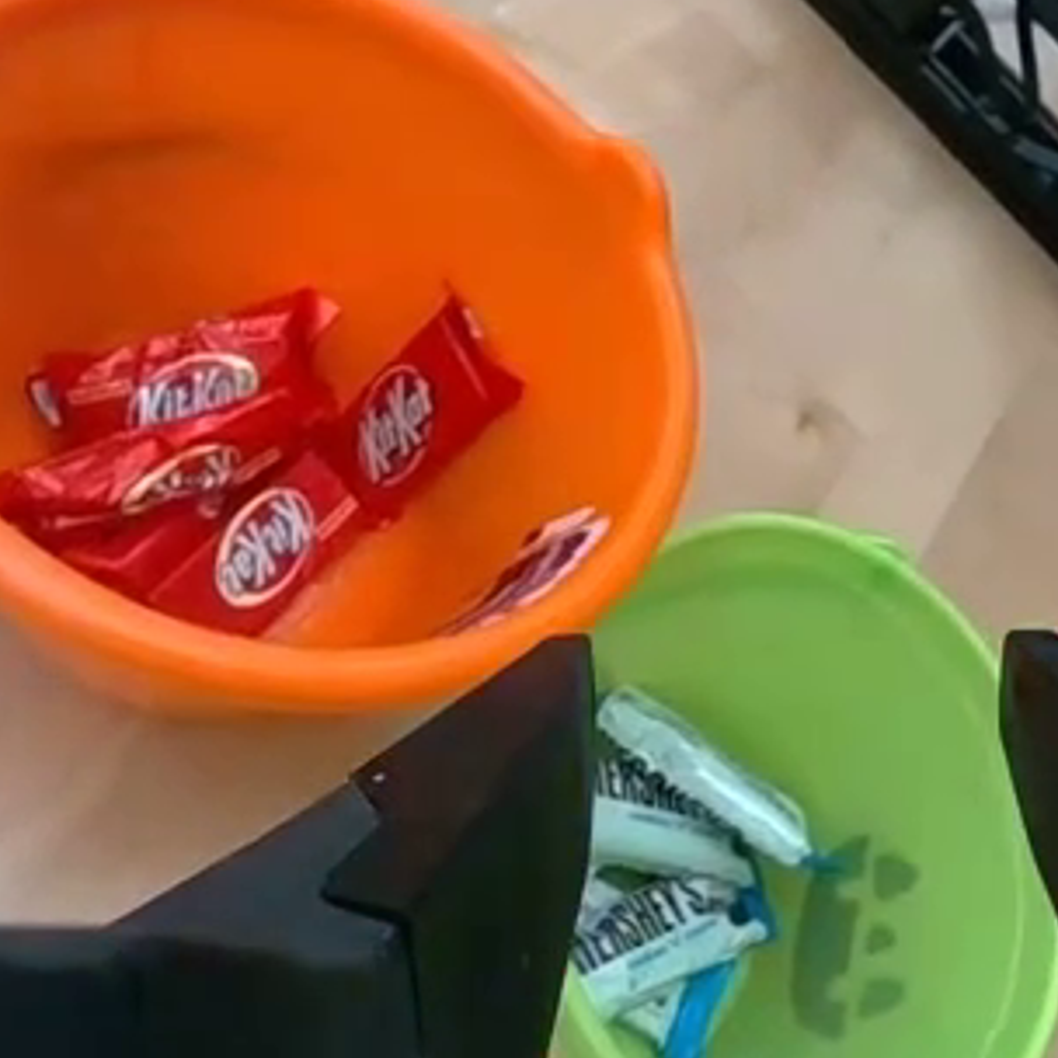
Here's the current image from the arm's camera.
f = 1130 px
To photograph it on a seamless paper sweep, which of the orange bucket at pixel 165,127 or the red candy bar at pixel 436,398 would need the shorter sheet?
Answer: the red candy bar
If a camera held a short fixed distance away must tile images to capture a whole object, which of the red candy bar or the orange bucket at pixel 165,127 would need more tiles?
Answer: the orange bucket
